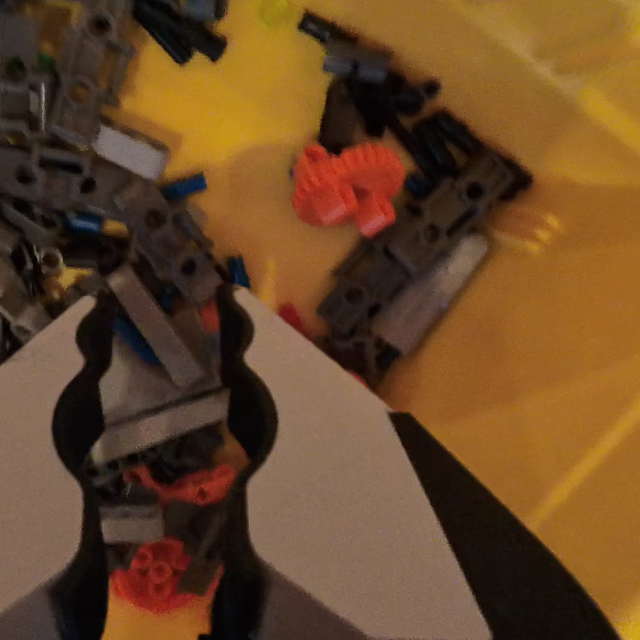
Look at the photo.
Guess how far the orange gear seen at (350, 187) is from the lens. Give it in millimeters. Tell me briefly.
The orange gear seen at (350, 187) appears at a camera distance of 161 mm.
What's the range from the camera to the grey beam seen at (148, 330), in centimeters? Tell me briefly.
In camera coordinates, the grey beam seen at (148, 330) has a depth of 16.1 cm.
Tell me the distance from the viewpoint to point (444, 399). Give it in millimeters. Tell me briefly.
Point (444, 399) lies at roughly 172 mm from the camera.
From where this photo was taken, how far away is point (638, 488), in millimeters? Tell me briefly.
Relative to the camera, point (638, 488) sits at a depth of 124 mm.
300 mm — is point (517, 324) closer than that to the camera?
Yes
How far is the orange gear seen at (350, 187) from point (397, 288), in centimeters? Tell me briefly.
The real-world distance between the orange gear seen at (350, 187) and point (397, 288) is approximately 3.8 cm.
